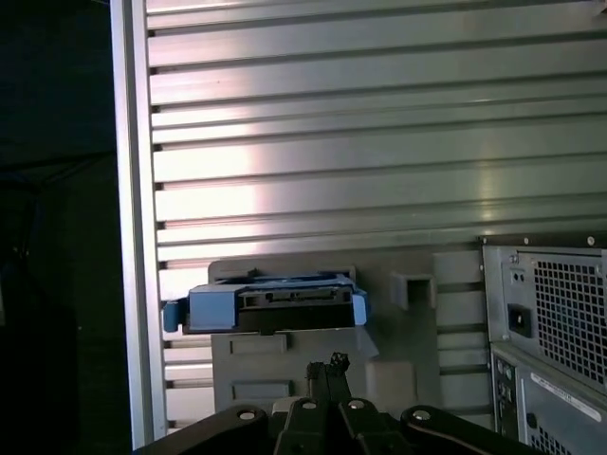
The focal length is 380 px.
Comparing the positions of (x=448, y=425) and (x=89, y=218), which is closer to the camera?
(x=448, y=425)

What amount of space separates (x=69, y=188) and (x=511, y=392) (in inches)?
51.61

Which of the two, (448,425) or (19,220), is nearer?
(448,425)

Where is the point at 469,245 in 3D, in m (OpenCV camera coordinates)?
(0.162, 0.012, 0.364)

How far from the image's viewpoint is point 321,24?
37.3cm

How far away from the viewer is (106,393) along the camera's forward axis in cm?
117.4

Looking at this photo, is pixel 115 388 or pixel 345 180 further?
pixel 115 388

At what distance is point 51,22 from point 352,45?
1.356 meters

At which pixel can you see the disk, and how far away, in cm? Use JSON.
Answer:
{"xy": [269, 306], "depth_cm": 21.7}

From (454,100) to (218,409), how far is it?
0.380 m

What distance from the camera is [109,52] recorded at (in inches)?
48.18

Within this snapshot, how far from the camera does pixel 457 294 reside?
362mm

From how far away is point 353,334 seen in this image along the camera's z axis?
35.7 centimetres

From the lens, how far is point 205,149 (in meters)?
0.378

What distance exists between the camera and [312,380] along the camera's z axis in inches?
5.88

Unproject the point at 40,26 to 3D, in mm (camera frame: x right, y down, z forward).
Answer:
(-881, -696, 1251)

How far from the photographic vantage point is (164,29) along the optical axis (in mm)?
384

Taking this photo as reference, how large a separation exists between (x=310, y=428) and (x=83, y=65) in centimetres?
147.2
